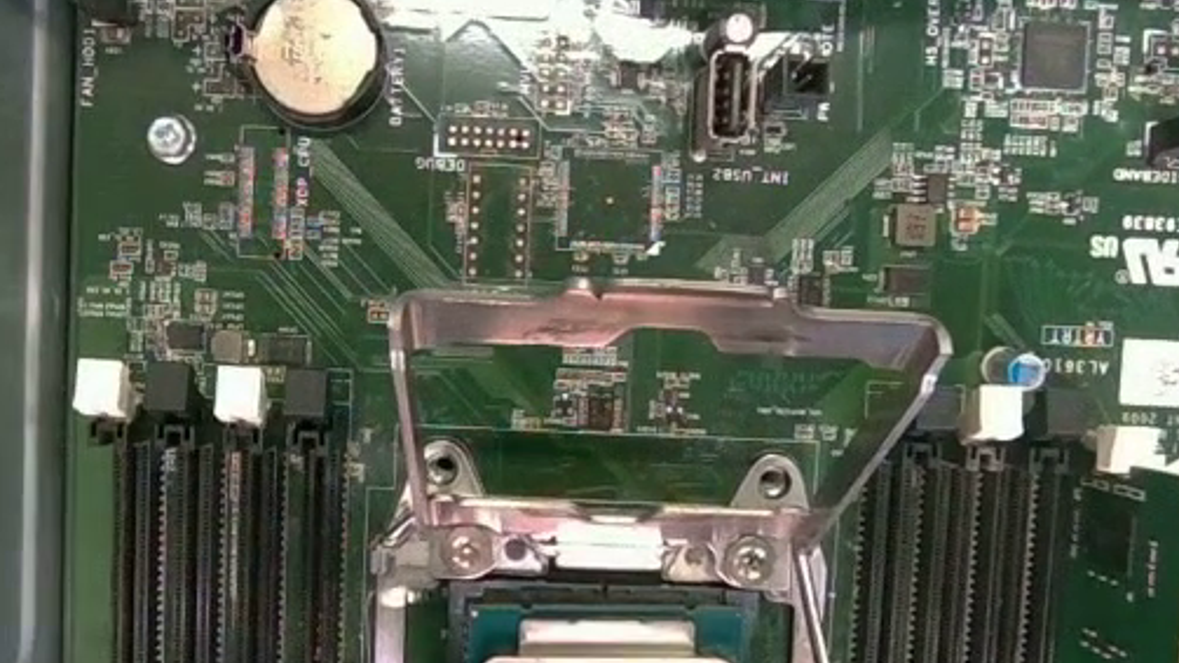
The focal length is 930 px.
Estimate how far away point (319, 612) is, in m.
0.156
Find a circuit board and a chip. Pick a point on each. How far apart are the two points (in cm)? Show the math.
Circuit board: pixel (1004, 158), depth ~ 15.8 cm
Chip: pixel (1055, 48), depth ~ 15.7 cm
Difference in the image plane ~ 2.1 cm
Depth difference = 15.8 - 15.7 = 0.1 cm
Straight-line distance = sqrt(difference in the image plane**2 + depth difference**2) = sqrt(2.1**2 + 0.1**2) = 2.1 cm
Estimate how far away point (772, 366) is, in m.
0.158
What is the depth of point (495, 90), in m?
0.154
